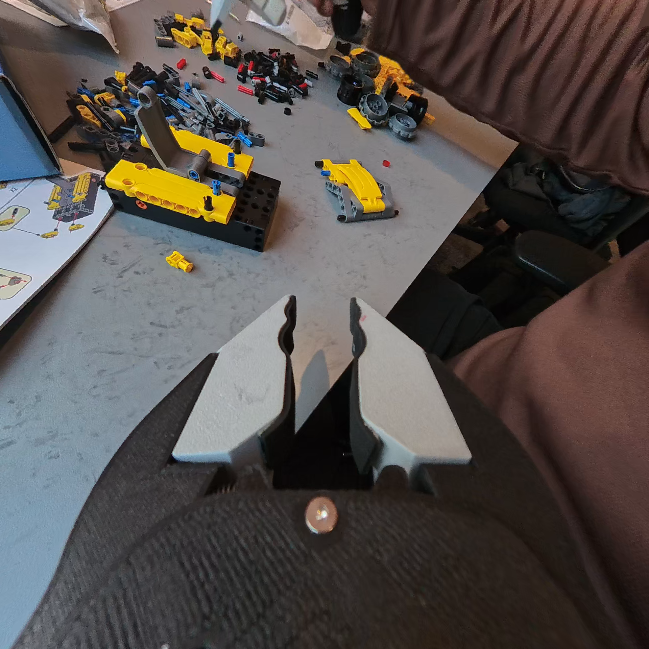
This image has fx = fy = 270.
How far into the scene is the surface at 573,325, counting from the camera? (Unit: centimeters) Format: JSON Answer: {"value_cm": 19.8}
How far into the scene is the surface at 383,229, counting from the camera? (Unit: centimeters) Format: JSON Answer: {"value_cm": 26.4}
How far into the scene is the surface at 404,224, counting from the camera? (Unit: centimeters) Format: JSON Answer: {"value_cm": 27.6}
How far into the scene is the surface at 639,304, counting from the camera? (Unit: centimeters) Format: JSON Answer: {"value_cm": 17.4}
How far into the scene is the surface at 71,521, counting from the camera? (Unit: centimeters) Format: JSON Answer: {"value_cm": 12.0}
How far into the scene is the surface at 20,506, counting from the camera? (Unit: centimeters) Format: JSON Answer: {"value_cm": 11.7}
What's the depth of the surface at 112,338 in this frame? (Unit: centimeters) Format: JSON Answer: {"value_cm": 15.7}
